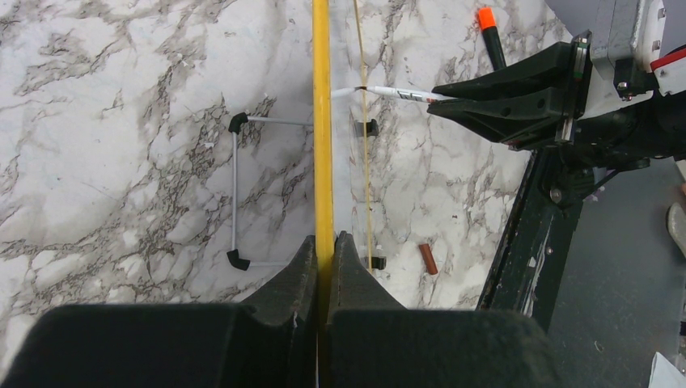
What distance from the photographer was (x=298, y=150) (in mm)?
393

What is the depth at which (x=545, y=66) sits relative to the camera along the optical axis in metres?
0.269

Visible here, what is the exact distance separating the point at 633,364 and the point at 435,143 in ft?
1.850

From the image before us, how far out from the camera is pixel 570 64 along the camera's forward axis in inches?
10.25

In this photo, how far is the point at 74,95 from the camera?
11.93 inches

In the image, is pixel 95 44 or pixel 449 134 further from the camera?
pixel 449 134

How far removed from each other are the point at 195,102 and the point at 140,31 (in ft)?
0.268

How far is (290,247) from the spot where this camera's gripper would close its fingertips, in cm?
23.1

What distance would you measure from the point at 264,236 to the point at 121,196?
0.437 ft

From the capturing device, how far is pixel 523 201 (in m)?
0.558

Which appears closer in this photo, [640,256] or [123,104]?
[123,104]

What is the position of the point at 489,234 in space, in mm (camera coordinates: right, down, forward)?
(209, 54, 512)

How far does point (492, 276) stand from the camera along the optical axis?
1.650ft

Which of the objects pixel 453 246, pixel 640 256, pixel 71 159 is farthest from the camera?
pixel 640 256

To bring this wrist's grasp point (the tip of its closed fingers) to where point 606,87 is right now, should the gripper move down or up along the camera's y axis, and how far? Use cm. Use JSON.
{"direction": "up", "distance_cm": 9.5}

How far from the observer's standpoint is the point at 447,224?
1.571 feet

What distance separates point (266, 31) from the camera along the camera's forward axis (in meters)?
0.396

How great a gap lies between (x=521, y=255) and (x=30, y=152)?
598 mm

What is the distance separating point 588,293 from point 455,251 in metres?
0.308

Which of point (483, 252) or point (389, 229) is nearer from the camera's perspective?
point (389, 229)

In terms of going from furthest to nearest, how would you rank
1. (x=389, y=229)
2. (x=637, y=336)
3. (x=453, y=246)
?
(x=637, y=336) → (x=453, y=246) → (x=389, y=229)

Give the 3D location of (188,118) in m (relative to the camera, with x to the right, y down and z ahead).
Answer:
(-0.156, -0.079, 0.343)

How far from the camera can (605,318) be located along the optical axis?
611mm

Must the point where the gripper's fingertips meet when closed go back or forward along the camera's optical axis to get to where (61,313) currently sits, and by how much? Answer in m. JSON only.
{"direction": "back", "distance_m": 0.115}

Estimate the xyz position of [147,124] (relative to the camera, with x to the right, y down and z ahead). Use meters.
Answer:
(-0.187, -0.070, 0.326)

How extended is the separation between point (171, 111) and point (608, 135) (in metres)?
0.394

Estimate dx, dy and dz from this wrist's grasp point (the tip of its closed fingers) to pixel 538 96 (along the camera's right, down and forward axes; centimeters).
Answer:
(15.6, -9.7, 11.9)
